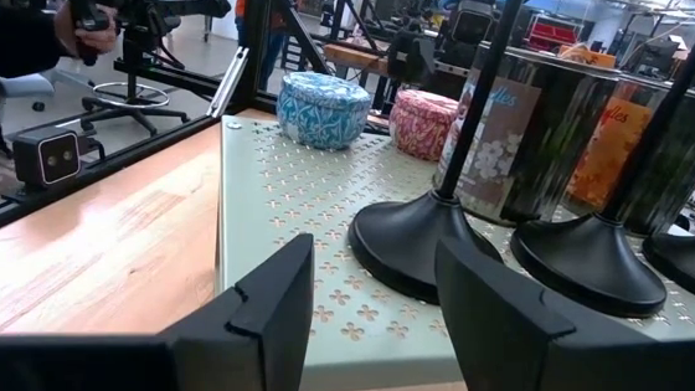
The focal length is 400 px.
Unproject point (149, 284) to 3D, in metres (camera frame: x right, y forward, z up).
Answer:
(-0.158, 0.318, -0.071)

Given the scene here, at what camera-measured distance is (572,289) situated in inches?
8.84

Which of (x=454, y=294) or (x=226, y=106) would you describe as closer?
(x=454, y=294)

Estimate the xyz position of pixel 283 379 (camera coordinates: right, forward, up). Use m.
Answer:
(-0.012, 0.074, -0.034)

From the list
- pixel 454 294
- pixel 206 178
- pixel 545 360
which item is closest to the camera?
pixel 545 360

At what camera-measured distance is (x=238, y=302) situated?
69 mm

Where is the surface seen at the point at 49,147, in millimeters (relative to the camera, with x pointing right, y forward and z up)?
(-294, 389, 48)

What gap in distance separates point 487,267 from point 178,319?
0.877 feet

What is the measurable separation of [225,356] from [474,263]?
0.185 ft

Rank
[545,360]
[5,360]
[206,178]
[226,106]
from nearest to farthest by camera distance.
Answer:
1. [5,360]
2. [545,360]
3. [206,178]
4. [226,106]

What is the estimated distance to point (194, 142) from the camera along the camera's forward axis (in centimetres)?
57.6

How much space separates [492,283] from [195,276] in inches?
12.16

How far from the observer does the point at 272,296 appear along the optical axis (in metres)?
0.071

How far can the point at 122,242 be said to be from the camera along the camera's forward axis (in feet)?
1.161

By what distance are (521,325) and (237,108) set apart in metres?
0.769

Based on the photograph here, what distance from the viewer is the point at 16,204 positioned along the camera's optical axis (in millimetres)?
369

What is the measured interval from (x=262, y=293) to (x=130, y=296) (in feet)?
0.926

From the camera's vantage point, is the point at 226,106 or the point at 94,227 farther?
the point at 226,106

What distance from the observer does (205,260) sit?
0.360m

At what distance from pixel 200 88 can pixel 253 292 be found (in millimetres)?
781

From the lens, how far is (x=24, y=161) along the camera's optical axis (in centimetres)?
38.3

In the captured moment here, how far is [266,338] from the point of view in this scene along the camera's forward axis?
2.45 inches

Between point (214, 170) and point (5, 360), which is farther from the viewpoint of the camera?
point (214, 170)
